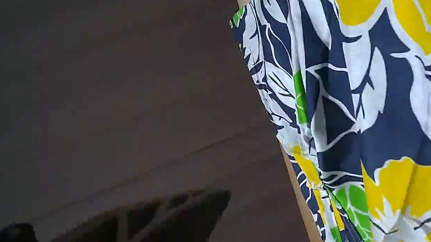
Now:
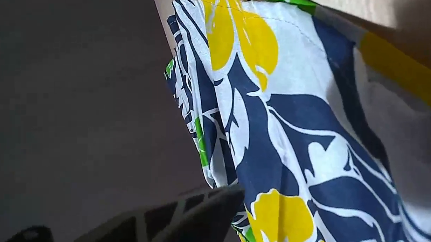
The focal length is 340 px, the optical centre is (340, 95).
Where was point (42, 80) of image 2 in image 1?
[83, 25]
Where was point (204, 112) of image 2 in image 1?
[308, 67]
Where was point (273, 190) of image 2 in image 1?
[406, 158]
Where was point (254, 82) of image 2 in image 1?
[404, 42]
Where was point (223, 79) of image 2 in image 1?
[361, 37]
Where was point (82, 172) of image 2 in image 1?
[123, 117]
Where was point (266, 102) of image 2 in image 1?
[424, 66]
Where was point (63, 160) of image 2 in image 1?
[105, 105]
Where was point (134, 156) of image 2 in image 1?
[176, 103]
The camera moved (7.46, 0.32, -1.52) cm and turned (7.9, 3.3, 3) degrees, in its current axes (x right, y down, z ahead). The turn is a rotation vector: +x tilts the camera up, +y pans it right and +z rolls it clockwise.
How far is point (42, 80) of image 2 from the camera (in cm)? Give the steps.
In image 1: (83, 25)
Lens distortion: too large to triangulate
Depth by eye ≈ 82.8 cm
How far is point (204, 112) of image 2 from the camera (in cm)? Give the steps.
In image 1: (308, 67)
Lens distortion: small
With the camera's turn undone = (308, 67) rotated by (-7.9, -3.3, -3) degrees = (288, 116)
Shift in x = 288 − 204 = 84 px
Pixels from centre = 288 − 340 = -52 px
Depth = (focal length × move right − pixels from centre × move ahead) ÷ shift = (340 × 7.46 − (-52) × (-1.52)) ÷ 84 = (2536.4 − 79.04) ÷ 84 = 2457.36 ÷ 84 = 29.3 cm
